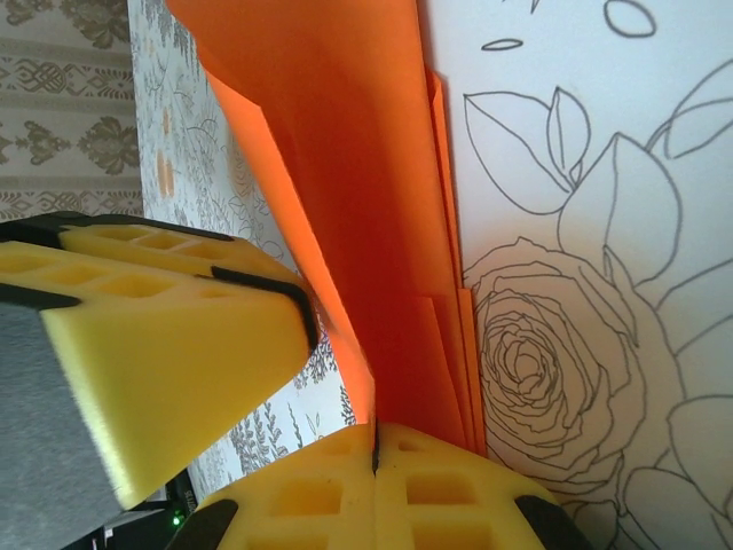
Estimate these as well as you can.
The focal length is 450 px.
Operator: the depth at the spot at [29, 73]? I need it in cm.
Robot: Maybe 47.0cm.
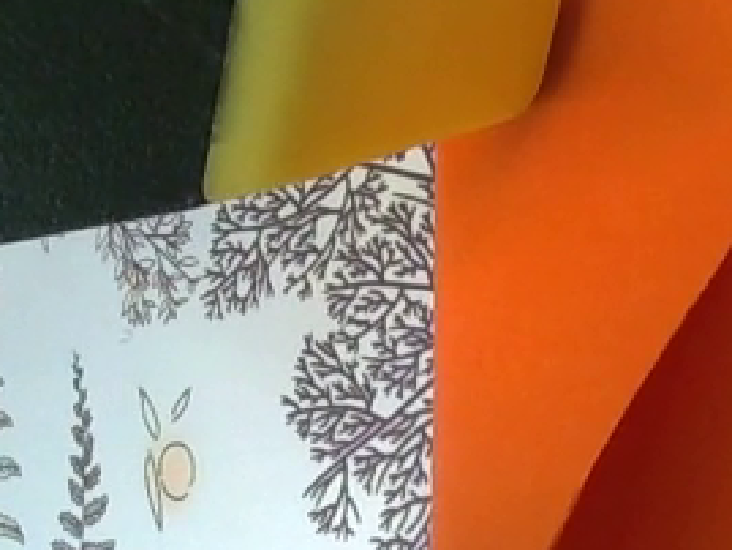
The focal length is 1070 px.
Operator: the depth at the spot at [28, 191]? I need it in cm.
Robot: Maybe 7.4cm.
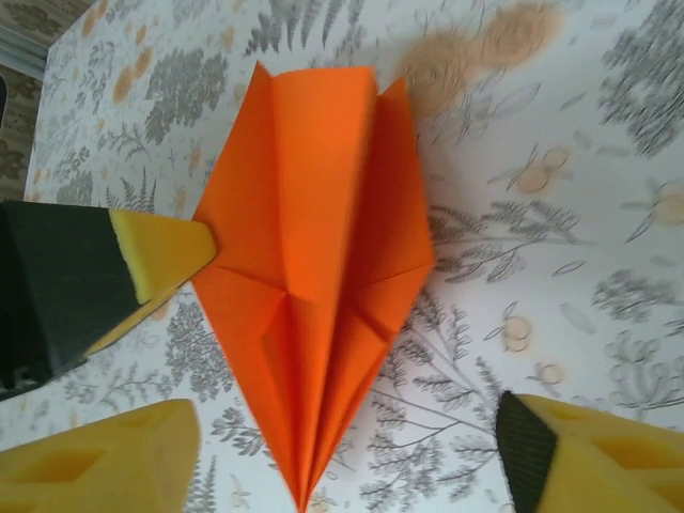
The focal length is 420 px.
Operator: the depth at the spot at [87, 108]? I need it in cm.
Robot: Maybe 48.7cm.
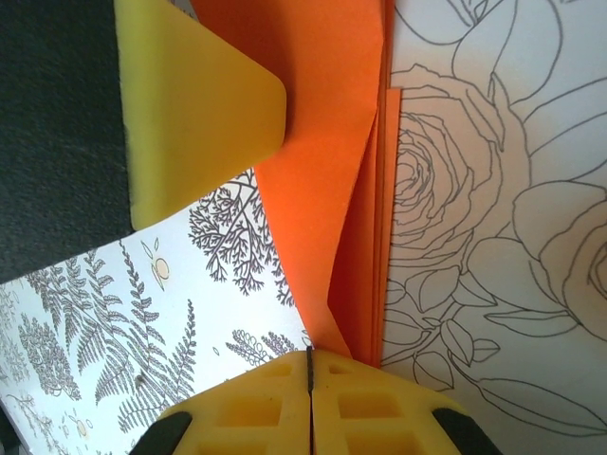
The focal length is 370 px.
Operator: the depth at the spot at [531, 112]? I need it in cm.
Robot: Maybe 5.9cm.
